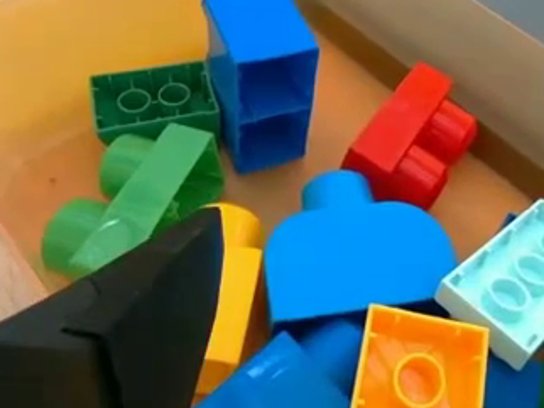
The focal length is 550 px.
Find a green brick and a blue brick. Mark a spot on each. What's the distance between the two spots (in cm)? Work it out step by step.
Green brick: pixel (163, 178), depth ~ 18.8 cm
Blue brick: pixel (264, 49), depth ~ 19.4 cm
Gap in the image plane ~ 5.7 cm
Depth gap = 19.4 - 18.8 = 0.6 cm
Straight-line distance = sqrt(gap in the image plane**2 + depth gap**2) = sqrt(5.7**2 + 0.6**2) = 5.7 cm
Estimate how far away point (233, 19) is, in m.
0.202
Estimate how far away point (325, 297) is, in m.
0.172
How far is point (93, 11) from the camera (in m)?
0.213
